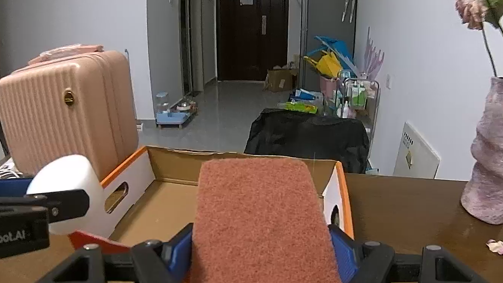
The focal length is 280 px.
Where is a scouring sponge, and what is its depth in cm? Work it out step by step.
Position in the image: (262, 227)
Endpoints: (192, 234), (327, 227)
Span in pixels = √((327 − 192)² + (234 − 227)²) = 135 px
Actual span ≈ 6.3 cm
Distance = focal length × actual span / span in pixels = 280 × 6.3 / 135 = 13.1 cm
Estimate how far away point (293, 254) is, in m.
0.12
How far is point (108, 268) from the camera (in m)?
0.08
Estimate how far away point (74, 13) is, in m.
2.17
